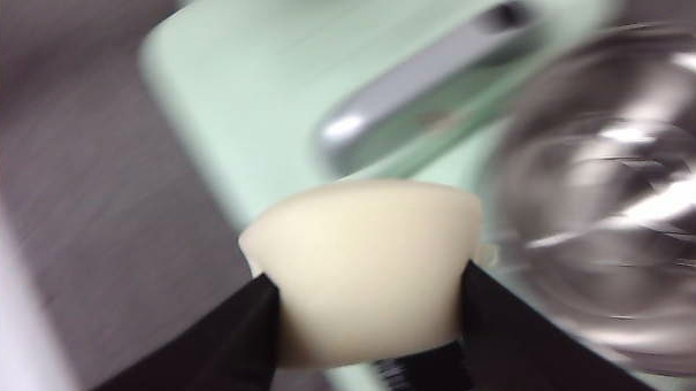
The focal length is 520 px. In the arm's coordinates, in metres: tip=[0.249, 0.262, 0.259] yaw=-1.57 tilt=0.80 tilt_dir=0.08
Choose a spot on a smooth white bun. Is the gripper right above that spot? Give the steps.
Smooth white bun: at (360, 266)
Spot straight below the gripper: (373, 279)
Gap right in the image ~ -0.001 m
Gap up in the image ~ -0.002 m
Image right, in the arm's axes = (cos(yaw), sin(yaw)) = (cos(-1.57), sin(-1.57)) = (0.001, -1.000)
Image up, in the arm's axes = (-sin(yaw), cos(yaw)) = (1.000, 0.001)
Move = gap right * image right + gap up * image up = -0.001 * (0.001, -1.000) + (-0.002) * (1.000, 0.001) = (-0.002, 0.001) m
Goal = tip + move = (0.249, 0.262) + (-0.002, 0.001) = (0.247, 0.263) m
Distance to move = sqrt((-0.002)**2 + 0.001**2) = 0.002 m
Lined up (within 0.02 m)? 0.002 < 0.02, so yes
